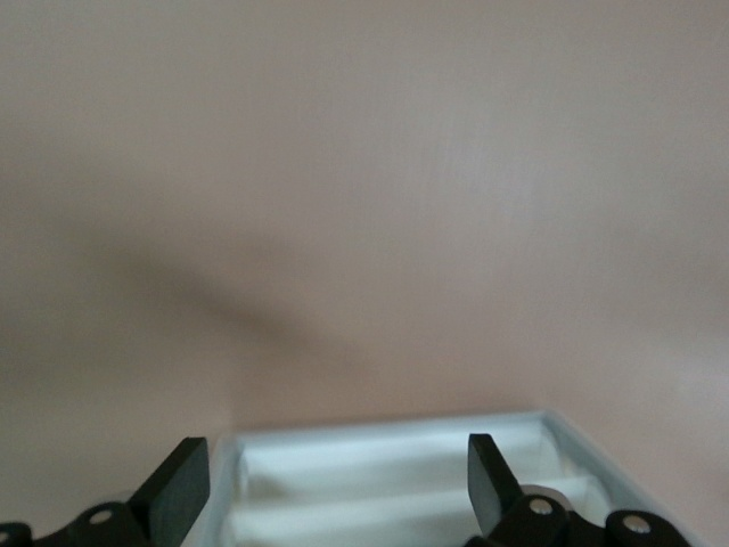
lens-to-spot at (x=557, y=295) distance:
0.372 metres
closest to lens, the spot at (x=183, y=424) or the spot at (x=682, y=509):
the spot at (x=183, y=424)
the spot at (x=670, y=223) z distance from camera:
0.369 metres
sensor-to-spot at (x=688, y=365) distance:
0.404 metres
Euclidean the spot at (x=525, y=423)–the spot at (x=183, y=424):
0.282 metres
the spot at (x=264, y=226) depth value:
0.330 metres
